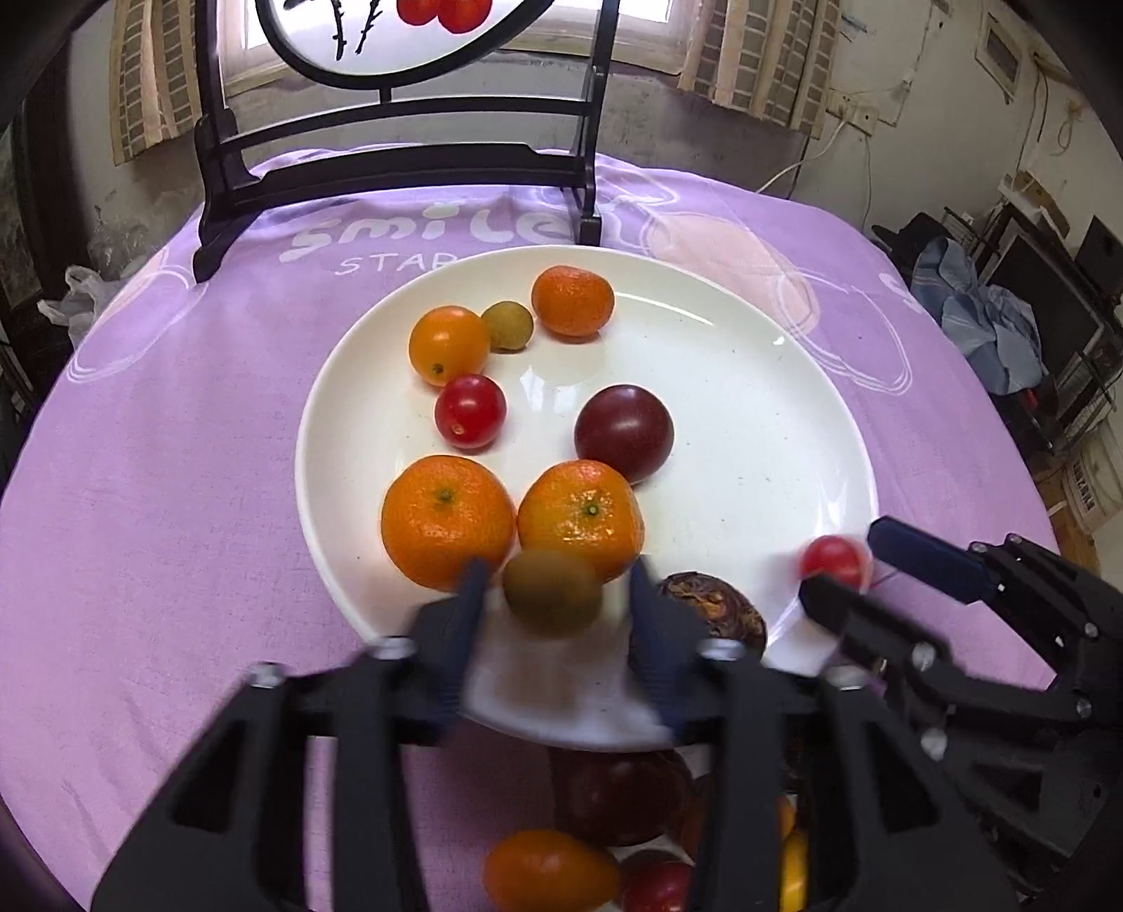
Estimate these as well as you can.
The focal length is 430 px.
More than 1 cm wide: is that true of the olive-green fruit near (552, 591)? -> Yes
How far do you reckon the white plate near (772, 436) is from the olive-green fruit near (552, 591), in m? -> Around 0.158 m
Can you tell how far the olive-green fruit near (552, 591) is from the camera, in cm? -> Around 10.6 cm
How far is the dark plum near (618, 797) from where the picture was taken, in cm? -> Around 9.1 cm
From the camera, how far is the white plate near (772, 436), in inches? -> Around 8.1 in
